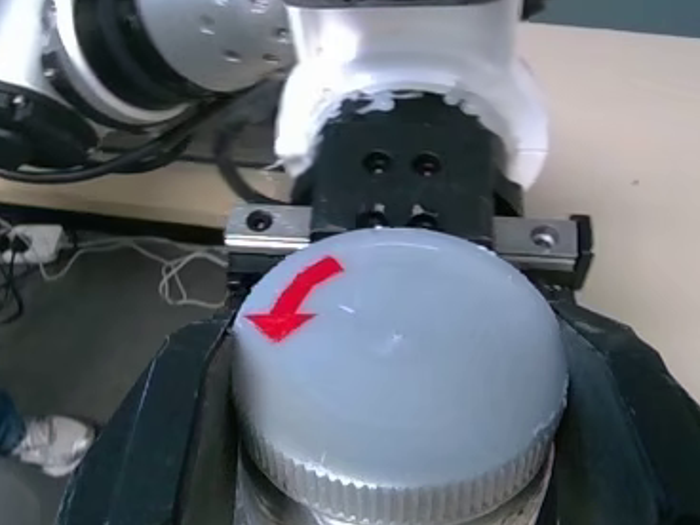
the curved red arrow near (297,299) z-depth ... 12.0 centimeters
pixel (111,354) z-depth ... 135.9 centimeters
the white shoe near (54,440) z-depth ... 117.6 centimeters
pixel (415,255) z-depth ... 12.7 centimeters
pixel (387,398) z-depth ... 10.7 centimeters
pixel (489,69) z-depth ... 17.9 centimeters
